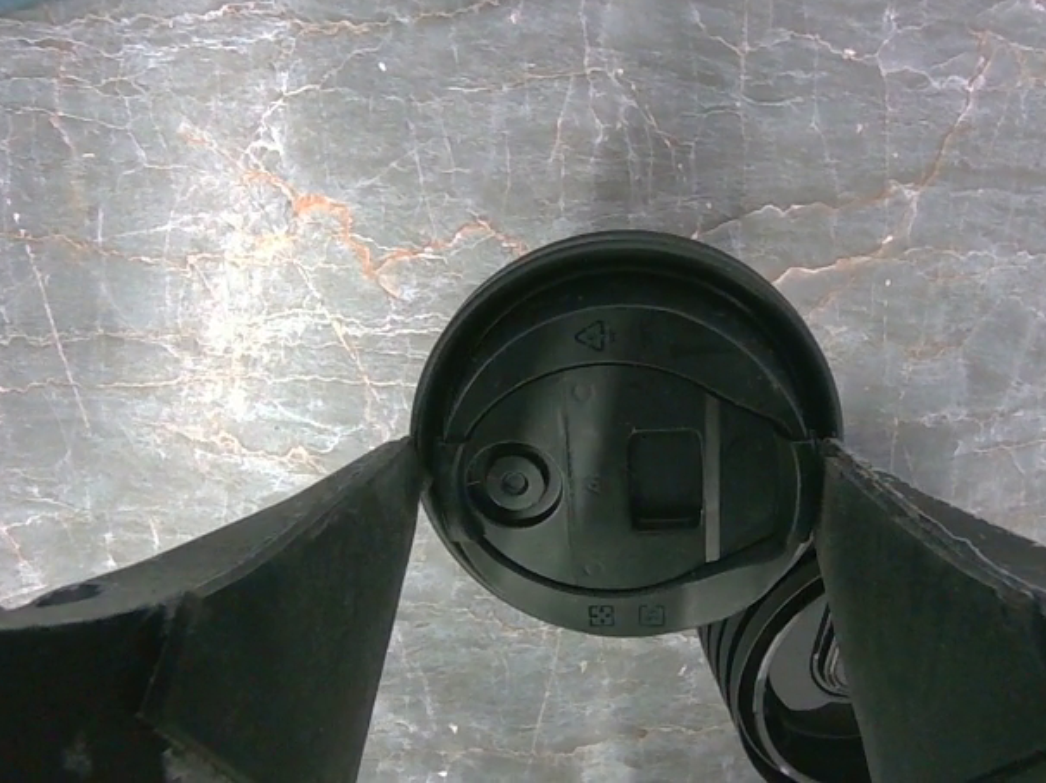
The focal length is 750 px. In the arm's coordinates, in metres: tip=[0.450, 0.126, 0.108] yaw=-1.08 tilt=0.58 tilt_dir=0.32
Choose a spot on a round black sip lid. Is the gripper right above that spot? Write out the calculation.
Round black sip lid: at (629, 402)
Where the gripper would land: (609, 455)
Error right in the picture ≈ 0.003 m
Error up in the picture ≈ 0.013 m
Picture right, in the arm's axes = (cos(yaw), sin(yaw)) = (cos(-1.08), sin(-1.08)) = (0.471, -0.882)
Picture up, in the arm's axes = (-sin(yaw), cos(yaw)) = (0.882, 0.471)
Move = error right × picture right + error up × picture up = 0.003 × (0.471, -0.882) + 0.013 × (0.882, 0.471) = (0.013, 0.003) m
Target = tip + move = (0.450, 0.126) + (0.013, 0.003) = (0.463, 0.129) m
Length of the move = √(0.013² + 0.003²) = 0.013 m
Lined up (within 0.02 m)? 0.013 < 0.02, so yes
